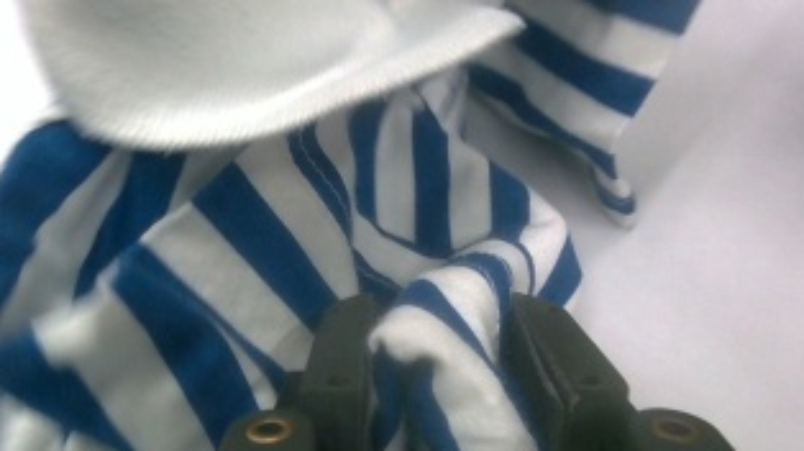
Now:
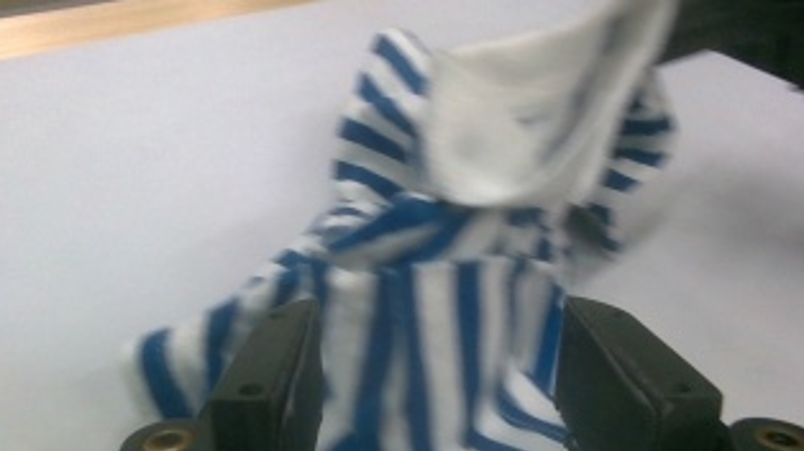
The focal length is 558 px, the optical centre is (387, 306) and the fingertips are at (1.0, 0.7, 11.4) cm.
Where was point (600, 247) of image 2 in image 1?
[603, 207]
